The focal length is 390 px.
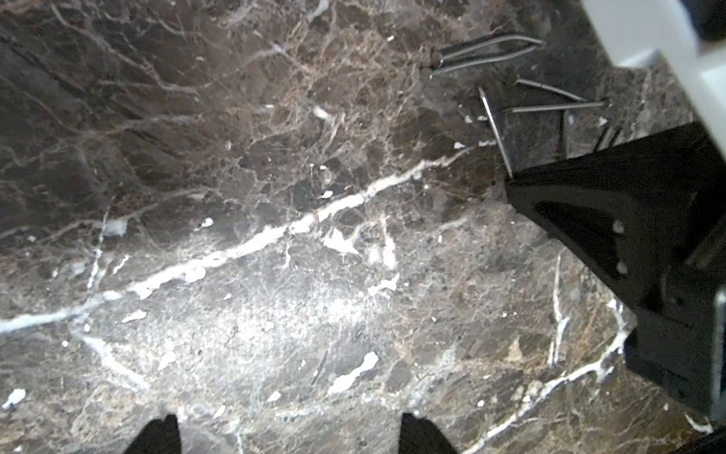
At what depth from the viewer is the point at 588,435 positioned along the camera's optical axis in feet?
1.069

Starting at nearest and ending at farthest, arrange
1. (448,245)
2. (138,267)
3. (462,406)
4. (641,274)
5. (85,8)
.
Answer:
(85,8) → (138,267) → (641,274) → (448,245) → (462,406)

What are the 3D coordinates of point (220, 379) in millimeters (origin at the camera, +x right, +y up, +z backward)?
(-64, -63, -169)

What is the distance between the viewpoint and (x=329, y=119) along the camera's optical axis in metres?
0.173

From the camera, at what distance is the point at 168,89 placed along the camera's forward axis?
5.36 inches

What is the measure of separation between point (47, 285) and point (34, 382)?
0.036 metres

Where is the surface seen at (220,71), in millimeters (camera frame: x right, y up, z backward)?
(-56, 57, -145)

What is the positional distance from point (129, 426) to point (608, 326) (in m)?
0.307

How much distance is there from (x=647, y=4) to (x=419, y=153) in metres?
0.096

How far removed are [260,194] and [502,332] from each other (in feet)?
0.563

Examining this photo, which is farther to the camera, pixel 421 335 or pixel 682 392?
pixel 421 335

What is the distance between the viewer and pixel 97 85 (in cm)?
12.4

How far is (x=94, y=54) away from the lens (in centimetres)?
12.1

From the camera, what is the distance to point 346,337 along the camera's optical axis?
0.656ft

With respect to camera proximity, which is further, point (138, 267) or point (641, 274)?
point (641, 274)

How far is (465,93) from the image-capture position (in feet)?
0.685

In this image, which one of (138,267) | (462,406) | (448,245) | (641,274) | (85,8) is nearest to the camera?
(85,8)

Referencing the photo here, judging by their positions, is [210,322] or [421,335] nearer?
[210,322]

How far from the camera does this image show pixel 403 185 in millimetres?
200

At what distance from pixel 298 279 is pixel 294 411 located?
63 millimetres

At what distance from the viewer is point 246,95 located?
15.2 centimetres

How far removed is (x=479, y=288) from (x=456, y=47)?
123 mm

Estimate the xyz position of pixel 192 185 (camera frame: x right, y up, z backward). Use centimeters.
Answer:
(-6.8, 1.6, -14.7)
